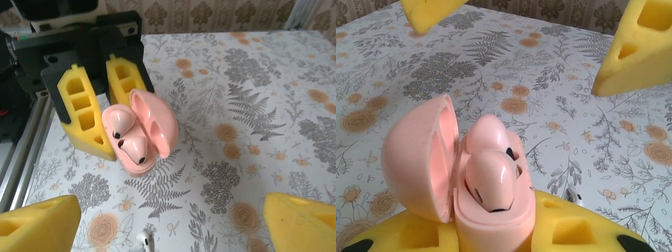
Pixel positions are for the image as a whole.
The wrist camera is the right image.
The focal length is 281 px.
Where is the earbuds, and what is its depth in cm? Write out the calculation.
Pixel: (490, 179)
Edge pixels: (486, 210), (494, 150)
Size in the image = sqrt((494 - 486)**2 + (210 - 150)**2) = 61 px
Physical size ~ 1.4 cm
Depth = focal length * physical size / size in the image = 281 * 1.4 / 61 = 6.4 cm
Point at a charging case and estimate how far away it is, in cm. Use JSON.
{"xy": [497, 227], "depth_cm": 6.1}
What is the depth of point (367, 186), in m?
0.301
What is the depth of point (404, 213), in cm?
7.7
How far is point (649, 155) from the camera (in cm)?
35.1
